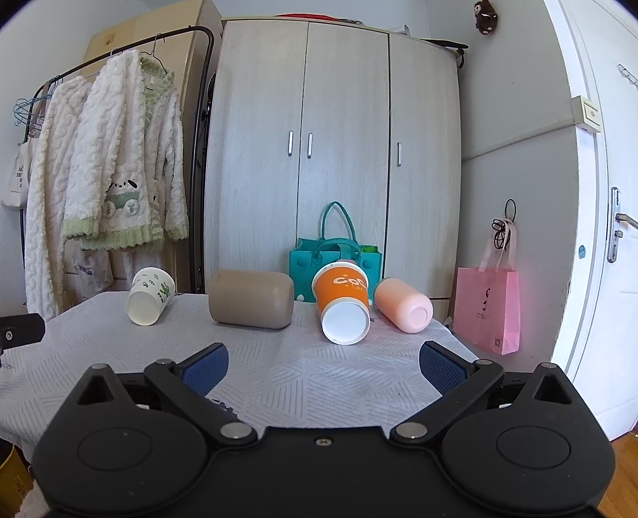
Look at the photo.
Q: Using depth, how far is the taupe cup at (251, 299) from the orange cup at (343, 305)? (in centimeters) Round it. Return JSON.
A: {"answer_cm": 11}
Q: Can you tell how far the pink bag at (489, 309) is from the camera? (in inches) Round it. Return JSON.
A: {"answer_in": 34}
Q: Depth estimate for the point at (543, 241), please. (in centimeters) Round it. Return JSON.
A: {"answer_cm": 68}
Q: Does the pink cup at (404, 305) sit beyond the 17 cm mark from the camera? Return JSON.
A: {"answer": true}
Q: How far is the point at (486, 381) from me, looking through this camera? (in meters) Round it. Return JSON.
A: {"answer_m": 0.07}
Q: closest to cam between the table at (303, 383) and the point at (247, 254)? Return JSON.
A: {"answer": "table at (303, 383)"}
